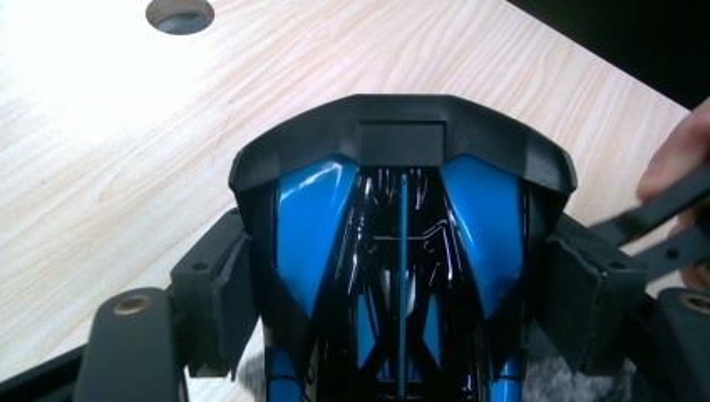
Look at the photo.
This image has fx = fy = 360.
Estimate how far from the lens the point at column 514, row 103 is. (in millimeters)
300

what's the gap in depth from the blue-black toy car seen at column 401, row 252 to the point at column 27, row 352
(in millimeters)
95

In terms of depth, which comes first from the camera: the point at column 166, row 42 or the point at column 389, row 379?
point at column 389, row 379

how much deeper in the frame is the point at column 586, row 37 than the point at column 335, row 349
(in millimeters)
327

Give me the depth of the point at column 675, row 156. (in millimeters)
124

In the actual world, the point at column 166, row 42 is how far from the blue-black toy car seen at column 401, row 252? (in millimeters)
273

